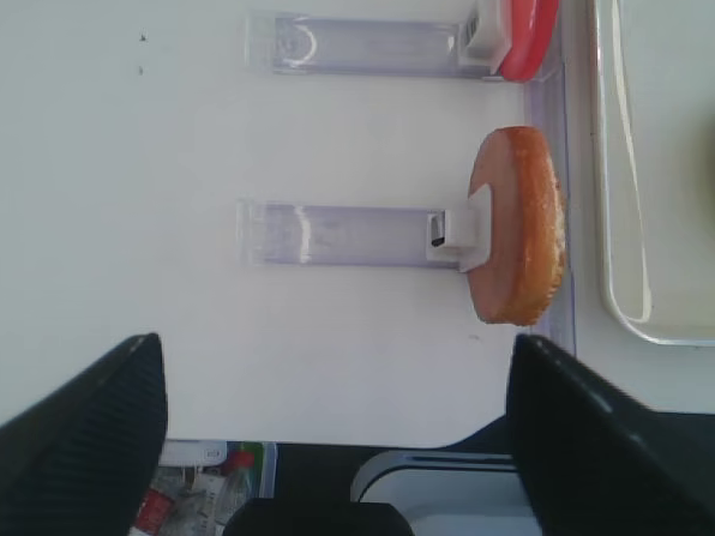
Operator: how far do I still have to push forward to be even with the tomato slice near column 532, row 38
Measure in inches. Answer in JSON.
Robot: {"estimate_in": 7.8}
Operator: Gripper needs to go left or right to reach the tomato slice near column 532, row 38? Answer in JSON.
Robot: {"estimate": "right"}
